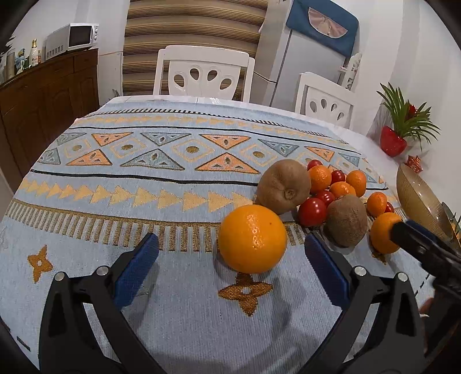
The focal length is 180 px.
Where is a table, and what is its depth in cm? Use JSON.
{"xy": [179, 322], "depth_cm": 9.6}
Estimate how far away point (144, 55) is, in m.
1.20
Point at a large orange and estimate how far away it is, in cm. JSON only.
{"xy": [252, 238], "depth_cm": 11.5}
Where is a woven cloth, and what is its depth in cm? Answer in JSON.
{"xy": [115, 172], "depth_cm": 18.7}
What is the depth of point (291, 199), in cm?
17.0
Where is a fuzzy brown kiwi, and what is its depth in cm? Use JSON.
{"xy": [284, 187], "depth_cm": 16.8}
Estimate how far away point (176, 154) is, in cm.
23.5
